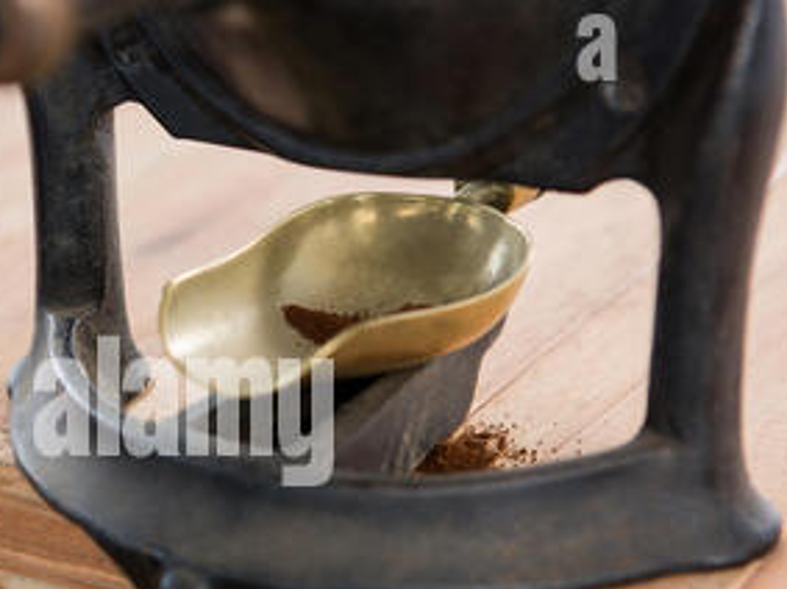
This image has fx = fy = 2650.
**Can u tell how long the coffee grounds pile at [329, 320] is**
36 mm.

